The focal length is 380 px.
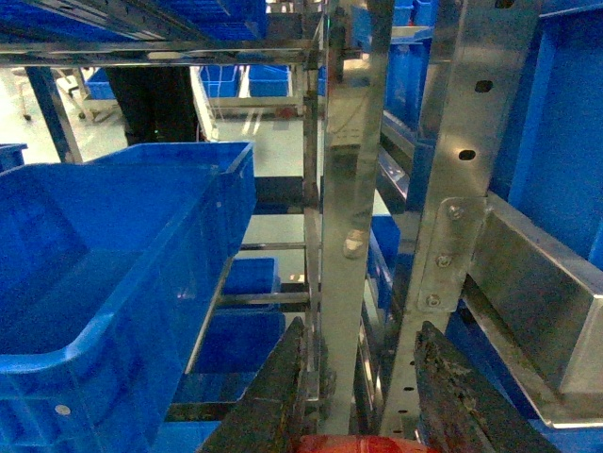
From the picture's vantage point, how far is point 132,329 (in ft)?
0.99

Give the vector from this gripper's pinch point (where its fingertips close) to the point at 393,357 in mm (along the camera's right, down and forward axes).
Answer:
(86, 111, 312)

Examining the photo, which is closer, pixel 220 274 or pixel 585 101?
pixel 585 101

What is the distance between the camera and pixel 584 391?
0.23 m

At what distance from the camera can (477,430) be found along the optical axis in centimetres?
6.5

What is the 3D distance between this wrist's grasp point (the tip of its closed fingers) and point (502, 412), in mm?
44

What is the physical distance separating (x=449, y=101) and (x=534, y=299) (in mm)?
145

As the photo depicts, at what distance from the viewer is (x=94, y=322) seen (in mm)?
258

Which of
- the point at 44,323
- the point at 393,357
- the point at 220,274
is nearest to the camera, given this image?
the point at 393,357

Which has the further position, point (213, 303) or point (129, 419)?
point (213, 303)

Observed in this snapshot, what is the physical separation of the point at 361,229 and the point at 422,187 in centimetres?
6.5

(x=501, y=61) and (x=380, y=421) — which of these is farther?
(x=380, y=421)

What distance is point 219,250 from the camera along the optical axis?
0.60 metres

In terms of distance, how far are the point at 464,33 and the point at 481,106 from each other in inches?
1.98

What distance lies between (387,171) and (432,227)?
0.15 m

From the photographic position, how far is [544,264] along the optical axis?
24.1 centimetres

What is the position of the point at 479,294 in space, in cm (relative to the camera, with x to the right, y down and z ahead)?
(15.2, 5.3, 33.3)

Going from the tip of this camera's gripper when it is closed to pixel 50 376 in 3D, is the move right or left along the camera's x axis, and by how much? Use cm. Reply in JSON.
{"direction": "left", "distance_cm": 16.7}

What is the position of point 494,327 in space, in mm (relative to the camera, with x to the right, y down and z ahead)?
(152, 75, 305)

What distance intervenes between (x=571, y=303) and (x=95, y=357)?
29.8cm

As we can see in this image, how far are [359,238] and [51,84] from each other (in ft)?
3.30

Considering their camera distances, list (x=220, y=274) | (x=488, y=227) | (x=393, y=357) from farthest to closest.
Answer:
(x=220, y=274) → (x=393, y=357) → (x=488, y=227)

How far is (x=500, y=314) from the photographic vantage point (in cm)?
29.2

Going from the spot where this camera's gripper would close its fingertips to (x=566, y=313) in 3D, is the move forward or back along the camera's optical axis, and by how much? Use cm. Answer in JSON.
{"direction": "forward", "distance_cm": 11.9}

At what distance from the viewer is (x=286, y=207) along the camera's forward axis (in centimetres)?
98.9

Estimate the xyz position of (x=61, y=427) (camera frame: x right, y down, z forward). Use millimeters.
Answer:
(-168, 132, 259)

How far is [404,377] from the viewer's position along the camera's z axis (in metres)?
0.43
